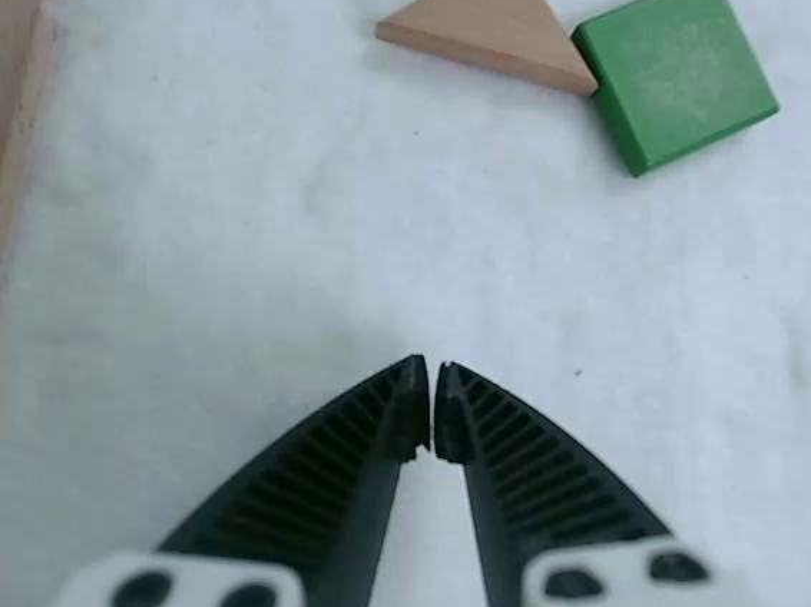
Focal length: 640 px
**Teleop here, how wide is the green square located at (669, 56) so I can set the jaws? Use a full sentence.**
The true width of the green square located at (669, 56) is 0.035m.

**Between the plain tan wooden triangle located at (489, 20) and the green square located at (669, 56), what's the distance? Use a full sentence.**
The Euclidean distance from the plain tan wooden triangle located at (489, 20) to the green square located at (669, 56) measures 0.040m.

